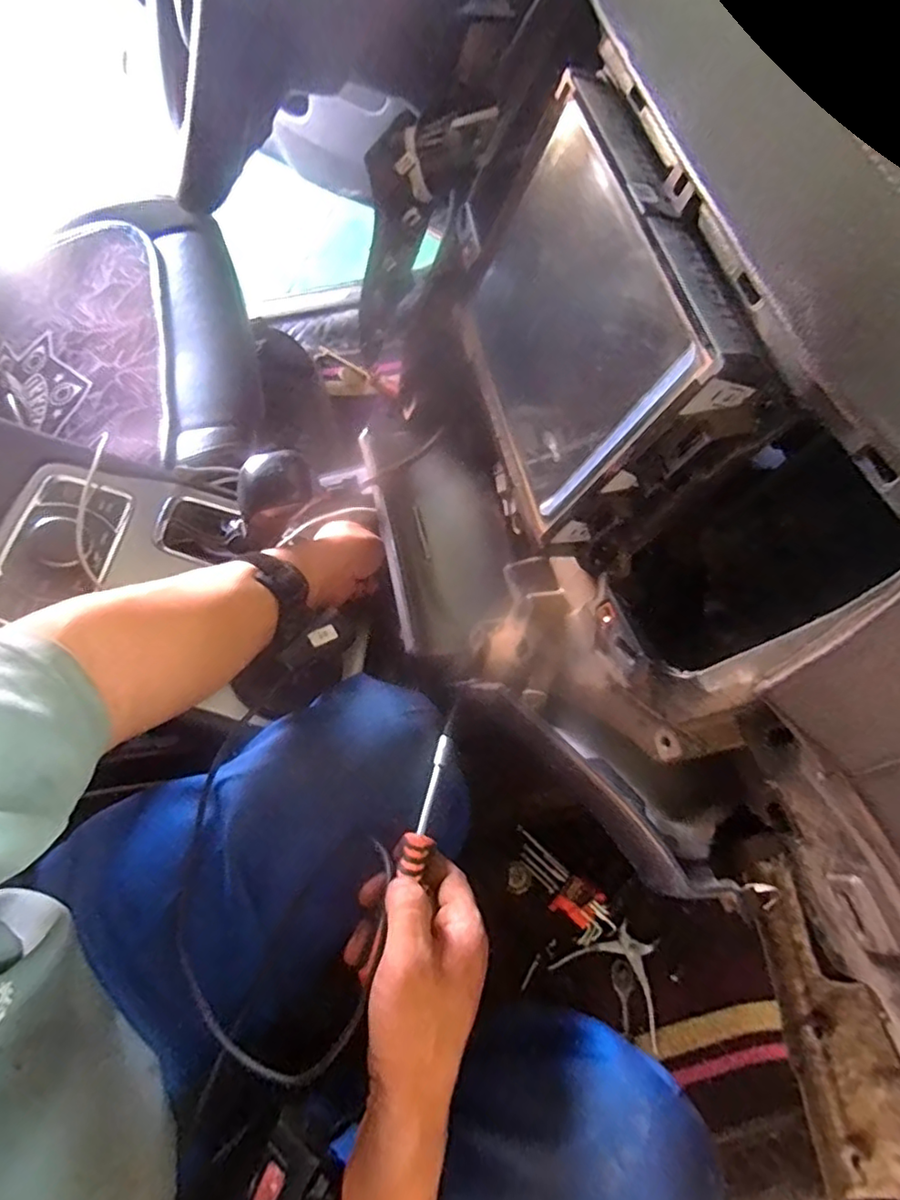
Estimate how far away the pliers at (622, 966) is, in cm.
78.1
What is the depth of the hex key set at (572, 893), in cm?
80.5
